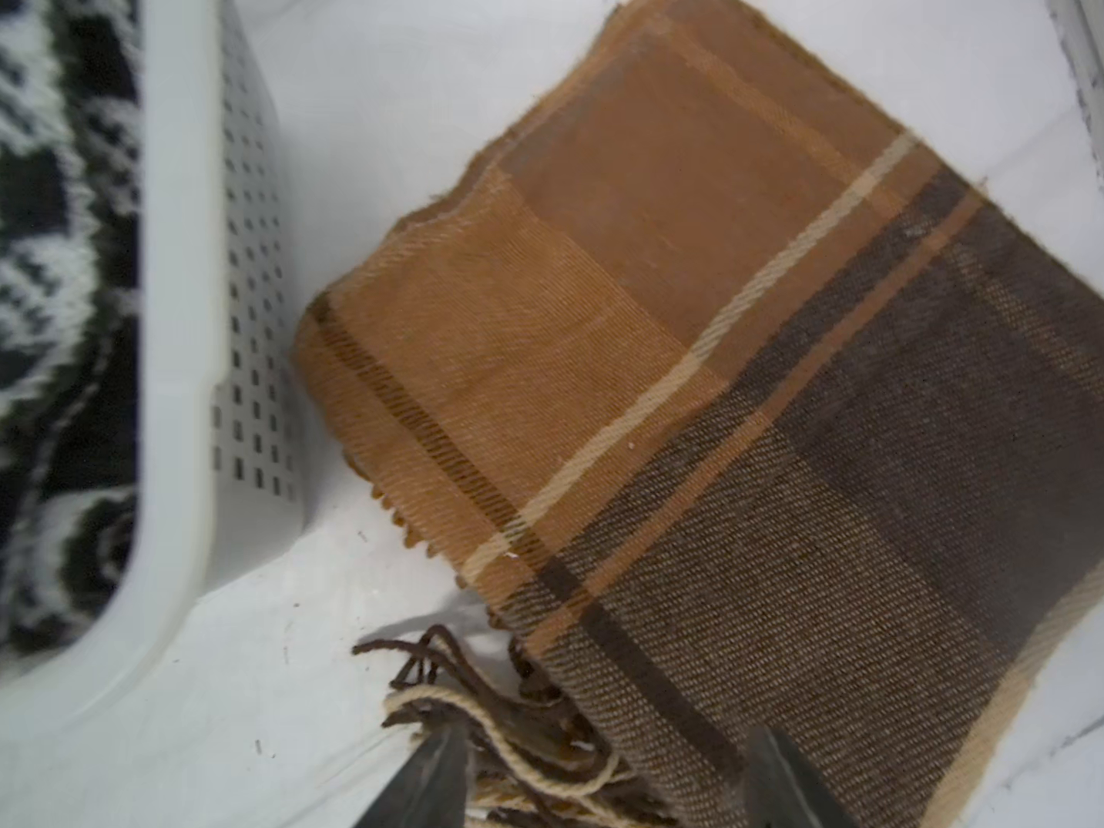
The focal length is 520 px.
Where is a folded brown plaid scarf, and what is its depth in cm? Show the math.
Position in the image: (765, 360)
Edges: (392, 229), (996, 743)
Apparent size = √((996 − 392)² + (743 − 229)²) = 793 px
Actual size ≈ 25.3 cm
Distance from the camera = focal length × actual size / apparent size = 520 × 25.3 / 793 = 16.6 cm
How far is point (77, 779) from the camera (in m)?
0.19
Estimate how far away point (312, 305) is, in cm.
18.2
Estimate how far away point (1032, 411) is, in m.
0.17
